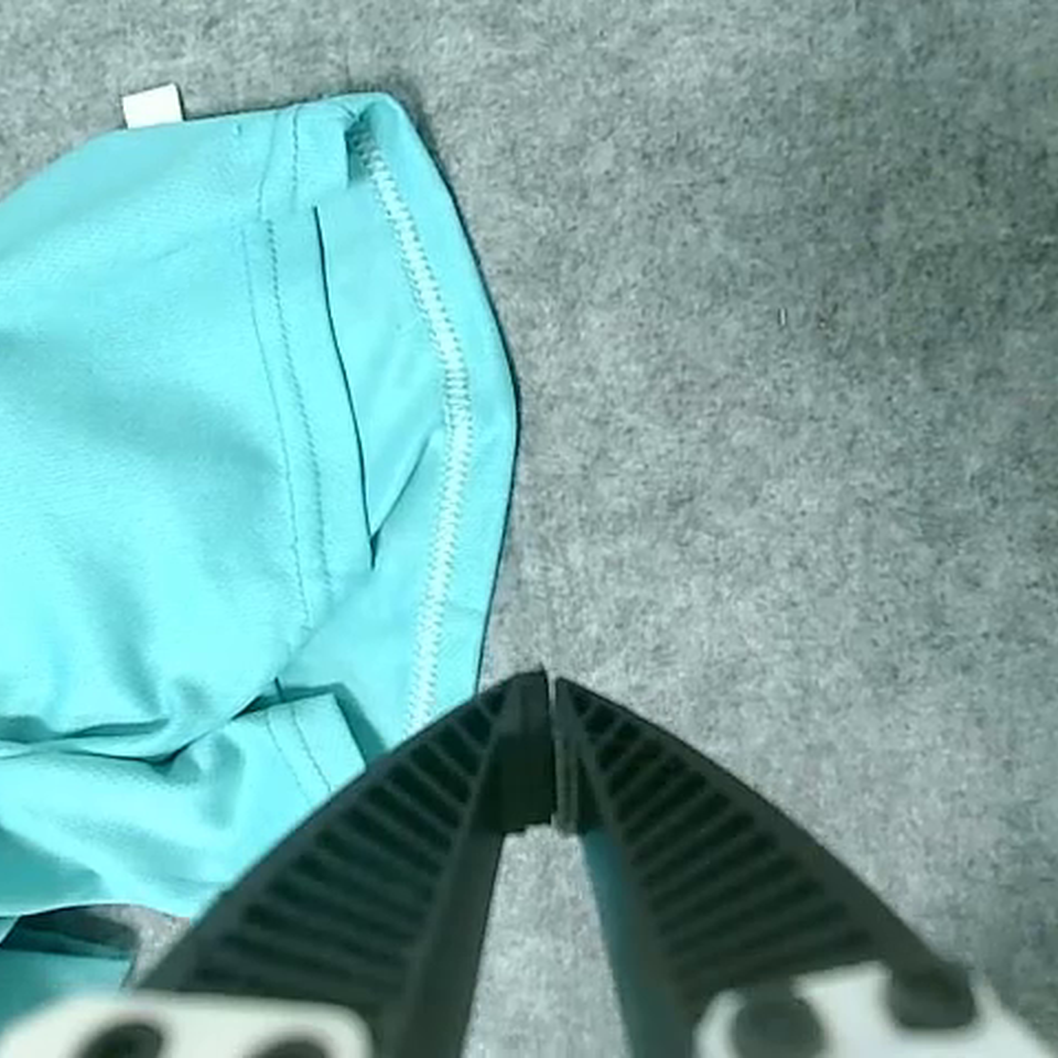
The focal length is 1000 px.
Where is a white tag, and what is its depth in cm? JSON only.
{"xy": [159, 104], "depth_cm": 19.8}
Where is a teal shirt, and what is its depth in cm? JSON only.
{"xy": [212, 397], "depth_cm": 20.5}
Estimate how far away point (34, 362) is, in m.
0.20
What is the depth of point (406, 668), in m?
0.22
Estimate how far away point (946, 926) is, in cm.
24.9
